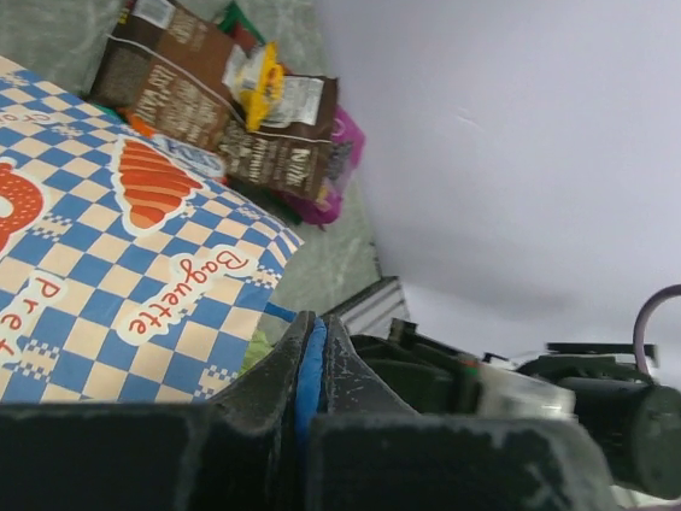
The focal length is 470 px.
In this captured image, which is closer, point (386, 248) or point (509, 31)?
point (509, 31)

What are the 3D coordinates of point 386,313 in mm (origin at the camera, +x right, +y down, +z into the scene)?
(85, 108, 867)

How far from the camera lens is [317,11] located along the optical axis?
0.80m

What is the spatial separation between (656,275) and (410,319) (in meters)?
0.42

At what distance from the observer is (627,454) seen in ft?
0.75

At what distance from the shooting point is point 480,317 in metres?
0.84

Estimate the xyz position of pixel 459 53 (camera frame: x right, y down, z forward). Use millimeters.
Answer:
(183, -309, 726)

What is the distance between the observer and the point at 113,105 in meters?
0.48

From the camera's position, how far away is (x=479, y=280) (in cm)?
82.0

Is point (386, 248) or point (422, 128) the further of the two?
point (386, 248)

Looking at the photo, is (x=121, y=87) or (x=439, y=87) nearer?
(x=121, y=87)

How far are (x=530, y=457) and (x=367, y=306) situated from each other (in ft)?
2.60

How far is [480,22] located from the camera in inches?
27.46

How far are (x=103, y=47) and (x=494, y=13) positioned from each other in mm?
525

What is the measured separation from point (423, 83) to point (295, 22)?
0.741 feet

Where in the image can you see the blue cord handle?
(304, 389)

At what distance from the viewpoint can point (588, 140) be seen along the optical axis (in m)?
0.67

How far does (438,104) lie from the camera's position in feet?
2.52
